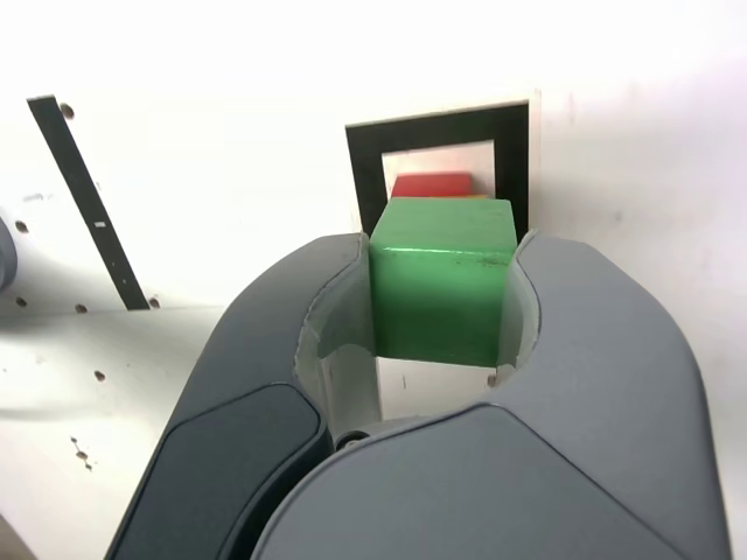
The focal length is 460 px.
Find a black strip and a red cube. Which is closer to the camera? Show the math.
Black strip: pixel (86, 197), depth ≈ 29.7 cm
Red cube: pixel (431, 183), depth ≈ 25.0 cm
Comparison: 25.0 < 29.7
Closer to the camera: red cube
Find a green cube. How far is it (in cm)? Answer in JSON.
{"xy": [440, 277], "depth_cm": 12.0}
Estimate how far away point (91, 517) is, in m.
0.488
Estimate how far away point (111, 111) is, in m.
0.267
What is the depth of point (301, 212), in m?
0.280
